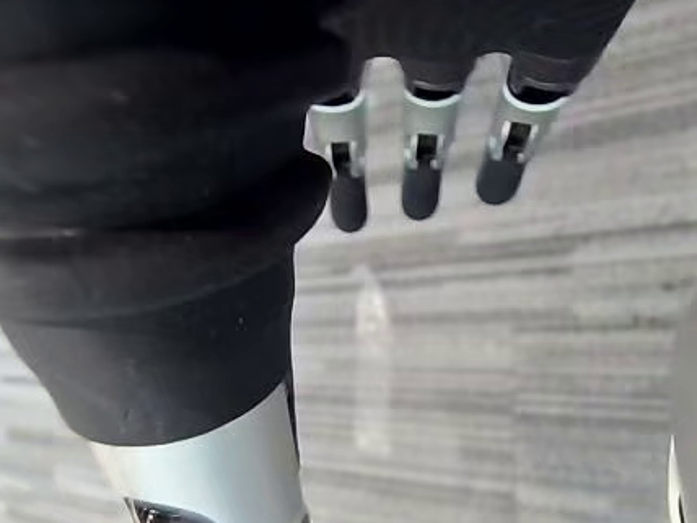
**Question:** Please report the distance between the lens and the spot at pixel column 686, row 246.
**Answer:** 45.6cm

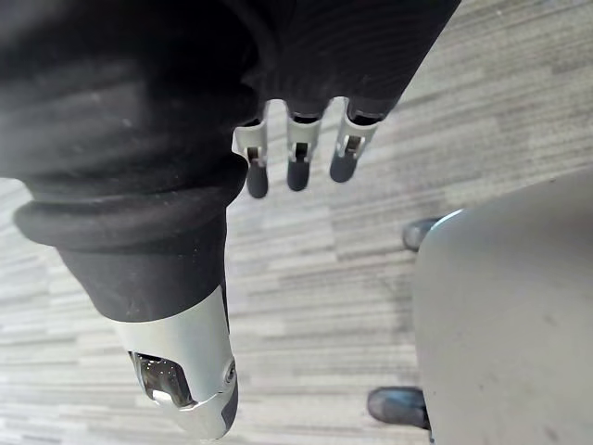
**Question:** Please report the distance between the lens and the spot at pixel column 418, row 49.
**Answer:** 7.0cm

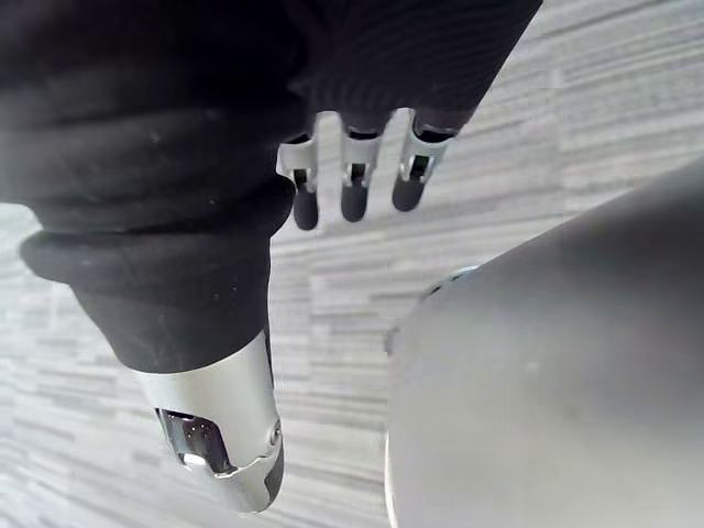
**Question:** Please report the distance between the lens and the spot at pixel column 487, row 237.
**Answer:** 54.8cm

